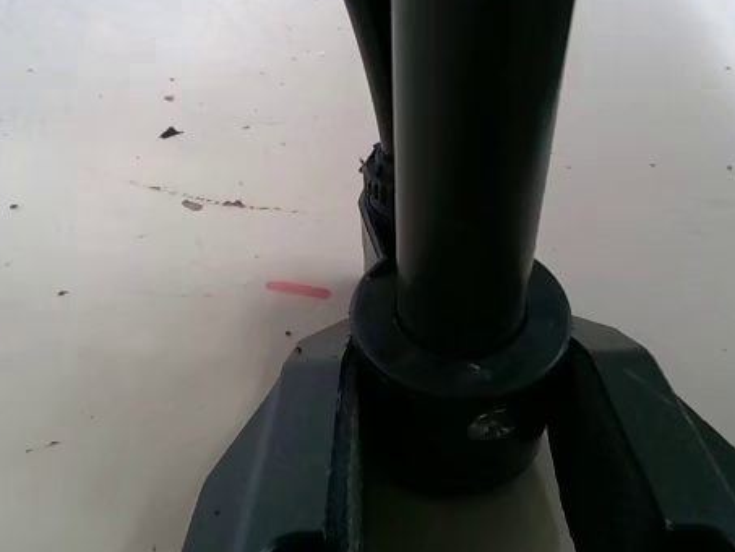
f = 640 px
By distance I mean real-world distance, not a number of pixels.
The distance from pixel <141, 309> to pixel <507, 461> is 7 cm.
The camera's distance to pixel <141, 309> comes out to 11 cm.
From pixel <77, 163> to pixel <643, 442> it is 12 cm.
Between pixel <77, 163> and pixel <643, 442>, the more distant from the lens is pixel <77, 163>.
